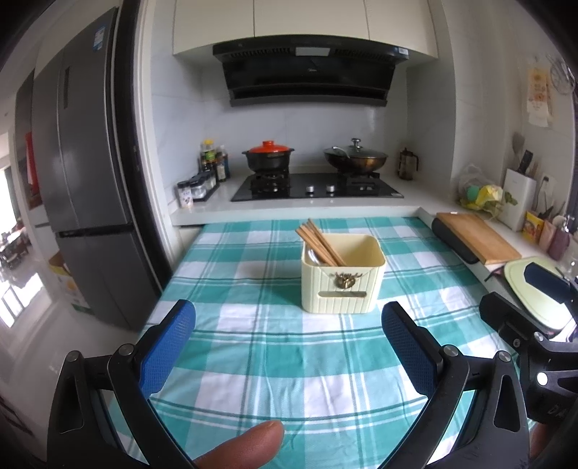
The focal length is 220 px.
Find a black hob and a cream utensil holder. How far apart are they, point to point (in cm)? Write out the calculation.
Black hob: pixel (263, 186), depth ≈ 101.1 cm
Cream utensil holder: pixel (330, 290), depth ≈ 41.5 cm
Difference across the image ≈ 39.1 cm
Depth difference = 101.1 - 41.5 = 59.6 cm
Total distance = √(difference across the image² + depth difference²) = √(39.1² + 59.6²) = 71.3 cm
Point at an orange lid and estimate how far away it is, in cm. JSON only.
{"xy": [267, 147], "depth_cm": 97.4}
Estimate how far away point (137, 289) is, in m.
0.95
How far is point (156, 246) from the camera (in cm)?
82.4
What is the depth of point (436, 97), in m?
0.78
